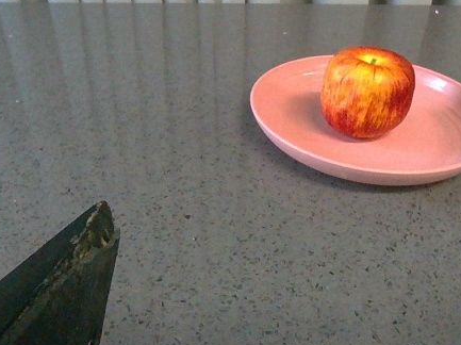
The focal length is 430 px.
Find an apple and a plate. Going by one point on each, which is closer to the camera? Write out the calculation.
Apple: at (367, 92), depth ≈ 30.3 cm
Plate: at (455, 129), depth ≈ 34.8 cm
Comparison: 30.3 < 34.8
Closer: apple
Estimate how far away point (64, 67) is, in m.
0.481
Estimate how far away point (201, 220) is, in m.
0.263
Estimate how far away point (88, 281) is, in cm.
8.4
